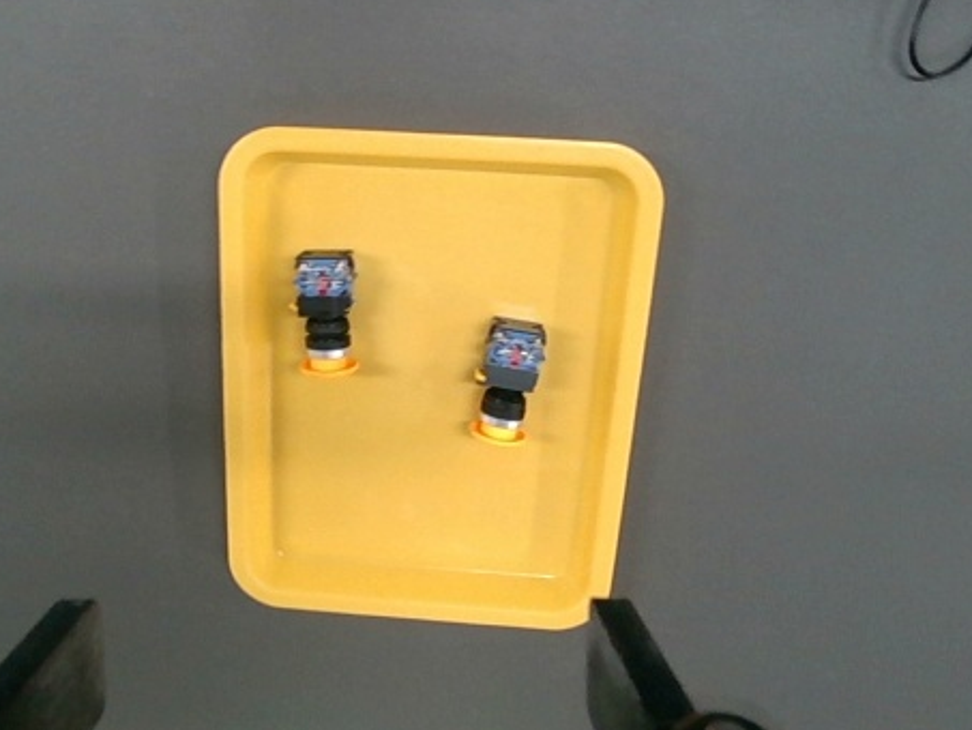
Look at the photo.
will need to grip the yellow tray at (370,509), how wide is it ~0.262 metres
